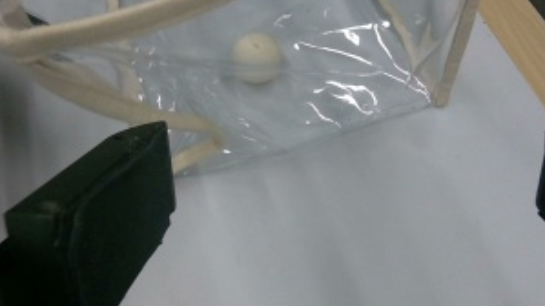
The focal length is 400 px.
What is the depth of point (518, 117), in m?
0.35
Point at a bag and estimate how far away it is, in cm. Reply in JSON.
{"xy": [261, 24], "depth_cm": 36.0}
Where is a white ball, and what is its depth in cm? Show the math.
Pixel: (256, 55)
Edges: (257, 33), (257, 82)
Apparent size = 82 - 33 = 49 px
Actual size ~ 4.0 cm
Depth = focal length * actual size / apparent size = 400 * 4.0 / 49 = 32.7 cm
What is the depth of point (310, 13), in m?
0.38
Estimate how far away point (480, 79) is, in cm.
36.5
